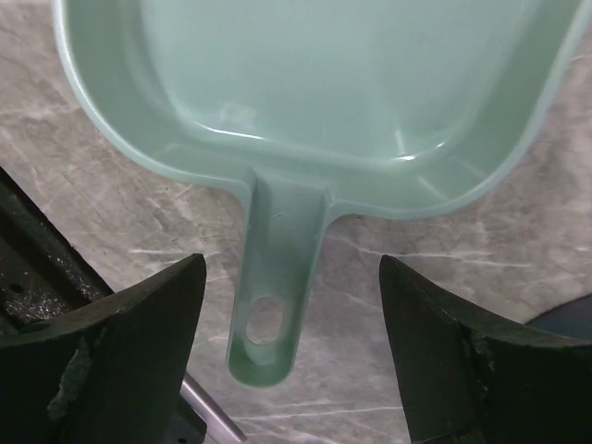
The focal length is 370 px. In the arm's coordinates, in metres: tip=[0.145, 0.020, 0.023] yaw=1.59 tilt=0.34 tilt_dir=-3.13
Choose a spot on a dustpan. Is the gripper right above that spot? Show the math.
Dustpan: at (324, 110)
Spot straight below the gripper: (290, 265)
Error right in the image: about 0.013 m
Error up in the image: about 0.059 m
Image right, in the arm's axes = (cos(yaw), sin(yaw)) = (cos(1.59), sin(1.59)) = (-0.019, 1.000)
Image up, in the arm's axes = (-sin(yaw), cos(yaw)) = (-1.000, -0.019)
Move = error right * image right + error up * image up = 0.013 * (-0.019, 1.000) + 0.059 * (-1.000, -0.019) = (-0.059, 0.012) m
Target = tip + move = (0.145, 0.020) + (-0.059, 0.012) = (0.086, 0.032) m
Length of the move = sqrt((-0.059)^2 + 0.012^2) = 0.060 m
Lined up (within 0.02 m)? 0.060 >= 0.02, so no
